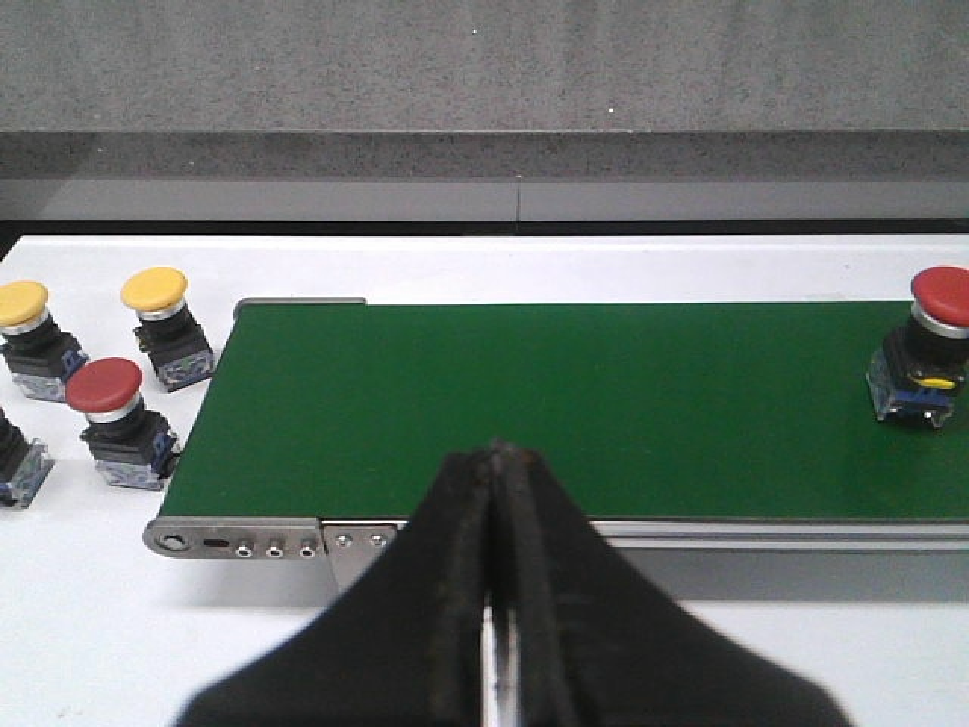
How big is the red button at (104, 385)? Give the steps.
Actual size ≈ 3.7 cm
Opposite edges: (67, 385), (140, 385)
Size in the image = 140 - 67 = 73 px
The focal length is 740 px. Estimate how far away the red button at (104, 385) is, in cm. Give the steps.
Distance = focal length · actual size / size in the image = 740 · 3.7 / 73 = 37.5 cm
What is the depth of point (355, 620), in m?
0.07
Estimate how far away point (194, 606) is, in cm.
37.9
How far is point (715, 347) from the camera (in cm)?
41.5
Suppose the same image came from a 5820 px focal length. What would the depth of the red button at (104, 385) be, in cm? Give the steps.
Distance = focal length · actual size / size in the image = 5820 · 3.7 / 73 = 295.0 cm
